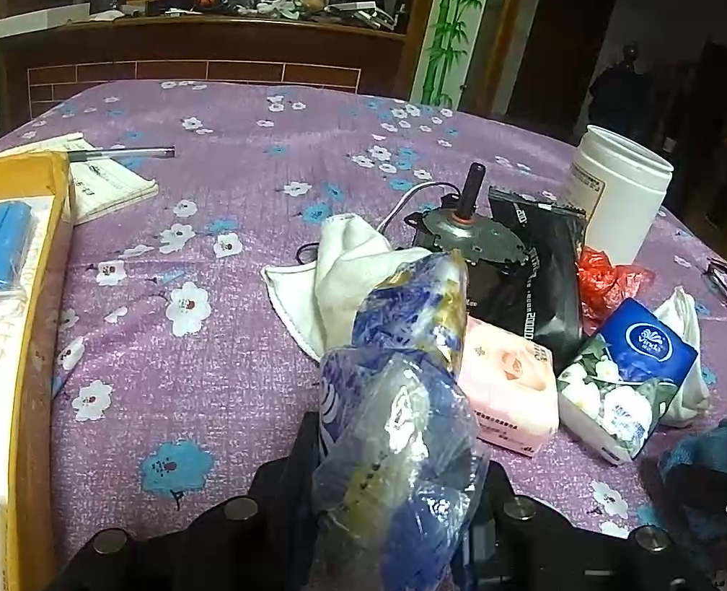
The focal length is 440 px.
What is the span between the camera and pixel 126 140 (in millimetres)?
378

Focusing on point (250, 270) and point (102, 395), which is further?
point (250, 270)

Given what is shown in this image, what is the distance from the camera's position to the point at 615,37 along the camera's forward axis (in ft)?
12.415

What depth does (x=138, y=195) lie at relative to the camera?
293 mm

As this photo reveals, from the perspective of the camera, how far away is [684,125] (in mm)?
2554

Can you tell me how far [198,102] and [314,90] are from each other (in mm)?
164

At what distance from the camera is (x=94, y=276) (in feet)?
0.720

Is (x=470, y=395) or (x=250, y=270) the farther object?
(x=250, y=270)

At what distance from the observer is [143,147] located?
0.357 metres

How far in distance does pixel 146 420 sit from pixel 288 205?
202mm

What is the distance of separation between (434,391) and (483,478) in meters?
0.020

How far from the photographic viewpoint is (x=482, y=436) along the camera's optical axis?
0.175 m

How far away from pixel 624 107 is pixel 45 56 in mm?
3350

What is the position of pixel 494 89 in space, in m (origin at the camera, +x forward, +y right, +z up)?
(1.185, 0.384, 0.615)

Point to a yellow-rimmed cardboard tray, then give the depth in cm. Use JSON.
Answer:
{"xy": [40, 284], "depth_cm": 14.6}

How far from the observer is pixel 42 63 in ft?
2.900

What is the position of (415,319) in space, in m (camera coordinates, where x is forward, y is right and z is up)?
(0.098, 0.012, -0.005)

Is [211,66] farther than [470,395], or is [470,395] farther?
[211,66]
